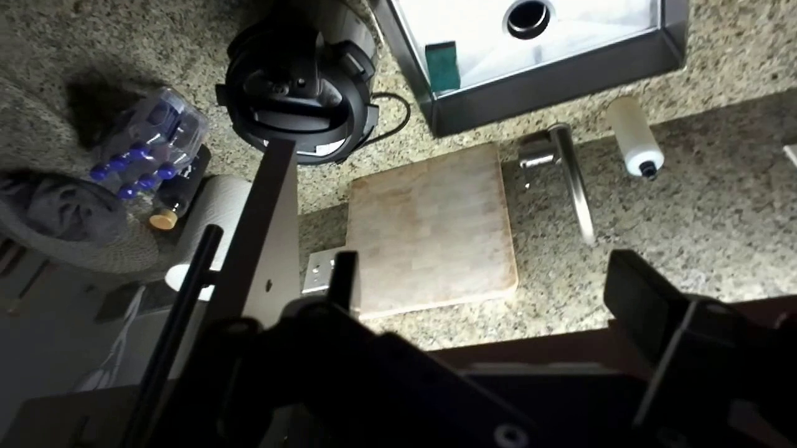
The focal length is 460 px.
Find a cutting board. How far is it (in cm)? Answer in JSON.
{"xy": [429, 230], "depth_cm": 99.8}
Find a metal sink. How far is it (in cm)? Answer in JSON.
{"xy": [560, 86], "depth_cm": 102.8}
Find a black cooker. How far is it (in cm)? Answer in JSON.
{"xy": [299, 93], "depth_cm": 66.9}
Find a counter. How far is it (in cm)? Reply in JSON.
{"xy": [735, 38], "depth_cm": 85.9}
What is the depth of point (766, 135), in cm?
89.3
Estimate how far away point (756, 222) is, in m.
0.80
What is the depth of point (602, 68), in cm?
100.9
